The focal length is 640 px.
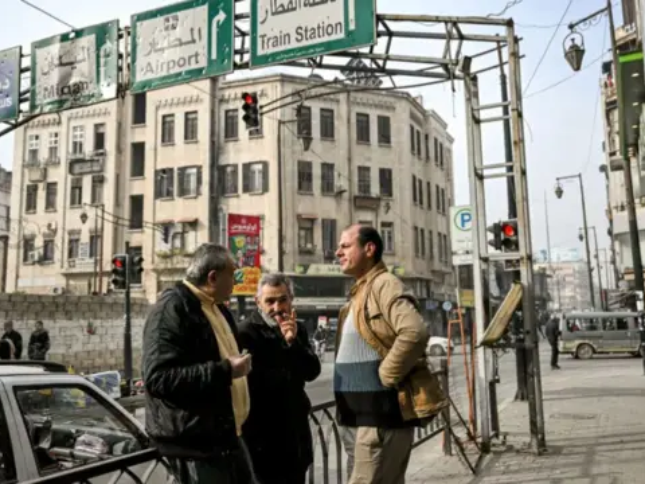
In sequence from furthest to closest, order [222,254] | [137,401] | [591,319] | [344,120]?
[344,120] > [591,319] > [137,401] > [222,254]

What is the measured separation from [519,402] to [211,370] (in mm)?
10514

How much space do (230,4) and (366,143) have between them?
29.2 meters

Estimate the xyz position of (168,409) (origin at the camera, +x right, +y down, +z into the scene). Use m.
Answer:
(-0.70, 0.76, 2.86)

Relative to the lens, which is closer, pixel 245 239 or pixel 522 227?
pixel 522 227

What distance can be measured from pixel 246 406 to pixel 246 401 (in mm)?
28

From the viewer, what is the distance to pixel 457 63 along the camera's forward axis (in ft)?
27.8

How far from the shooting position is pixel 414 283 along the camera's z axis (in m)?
38.6

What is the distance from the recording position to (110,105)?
39094mm

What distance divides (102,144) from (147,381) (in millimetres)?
39071

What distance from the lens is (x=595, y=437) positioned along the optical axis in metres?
8.11

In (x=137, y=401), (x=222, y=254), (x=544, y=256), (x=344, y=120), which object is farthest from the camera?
(x=544, y=256)

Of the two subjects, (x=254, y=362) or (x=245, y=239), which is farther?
(x=245, y=239)

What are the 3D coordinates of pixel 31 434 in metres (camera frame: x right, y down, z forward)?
(-1.56, 1.04, 3.36)

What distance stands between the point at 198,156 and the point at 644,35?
106 feet

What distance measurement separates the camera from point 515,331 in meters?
9.35

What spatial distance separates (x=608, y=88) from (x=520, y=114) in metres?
35.0

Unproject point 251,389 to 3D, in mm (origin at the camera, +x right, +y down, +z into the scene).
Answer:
(-401, 835, 3598)

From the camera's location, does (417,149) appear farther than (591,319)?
Yes

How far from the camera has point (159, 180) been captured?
3745 cm

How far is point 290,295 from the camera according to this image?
3831mm

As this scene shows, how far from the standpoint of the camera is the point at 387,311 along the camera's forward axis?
3.38 meters

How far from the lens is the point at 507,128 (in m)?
14.1
